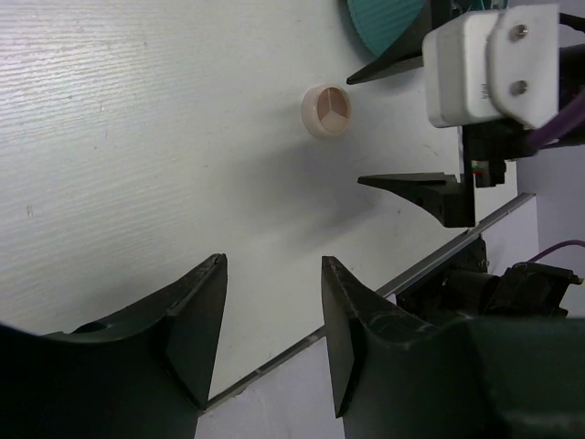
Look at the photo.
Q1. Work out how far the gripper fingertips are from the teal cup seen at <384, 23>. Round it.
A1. 27 centimeters

